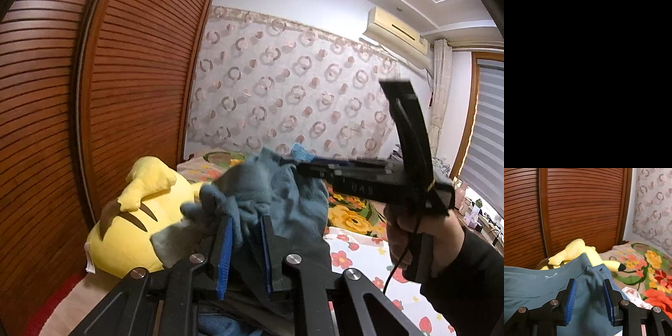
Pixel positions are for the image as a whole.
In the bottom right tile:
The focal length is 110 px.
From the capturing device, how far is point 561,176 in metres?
0.52

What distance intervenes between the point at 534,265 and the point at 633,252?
0.81 m

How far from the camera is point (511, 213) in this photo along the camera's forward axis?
46.2 cm

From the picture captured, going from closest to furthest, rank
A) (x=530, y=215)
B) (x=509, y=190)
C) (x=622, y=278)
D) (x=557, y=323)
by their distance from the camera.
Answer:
(x=557, y=323), (x=509, y=190), (x=530, y=215), (x=622, y=278)

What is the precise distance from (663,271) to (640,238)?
120.3cm

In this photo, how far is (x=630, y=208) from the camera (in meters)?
1.78

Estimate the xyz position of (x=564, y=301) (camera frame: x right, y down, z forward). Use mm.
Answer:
(-19, 39, 80)

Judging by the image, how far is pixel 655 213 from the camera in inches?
57.27

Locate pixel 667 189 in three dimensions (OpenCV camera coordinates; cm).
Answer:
(117.5, -95.3, 112.8)

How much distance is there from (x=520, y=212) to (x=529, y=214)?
0.181 feet

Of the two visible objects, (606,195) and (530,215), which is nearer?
(530,215)

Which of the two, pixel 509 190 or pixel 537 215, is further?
pixel 537 215

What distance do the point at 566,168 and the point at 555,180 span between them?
0.10 m

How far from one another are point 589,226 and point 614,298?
2.596 feet

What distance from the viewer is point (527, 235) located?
22.91 inches

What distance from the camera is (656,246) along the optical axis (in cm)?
161.9

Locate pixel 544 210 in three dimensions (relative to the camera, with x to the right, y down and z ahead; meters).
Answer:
(-0.245, -0.236, 0.559)

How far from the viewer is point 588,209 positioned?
76.3cm

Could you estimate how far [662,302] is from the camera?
0.52 meters

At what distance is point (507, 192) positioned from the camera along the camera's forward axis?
0.39m

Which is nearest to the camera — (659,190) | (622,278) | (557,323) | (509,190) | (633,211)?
(557,323)

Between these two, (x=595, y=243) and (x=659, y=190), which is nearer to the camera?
(x=595, y=243)

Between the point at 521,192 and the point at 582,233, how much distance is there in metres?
0.53
